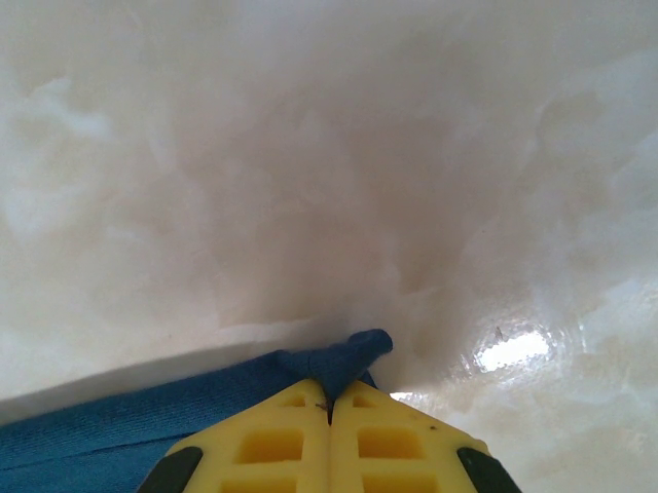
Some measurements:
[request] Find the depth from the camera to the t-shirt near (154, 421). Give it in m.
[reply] 0.103
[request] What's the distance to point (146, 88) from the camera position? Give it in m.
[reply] 0.083
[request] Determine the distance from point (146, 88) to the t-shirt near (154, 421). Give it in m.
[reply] 0.080
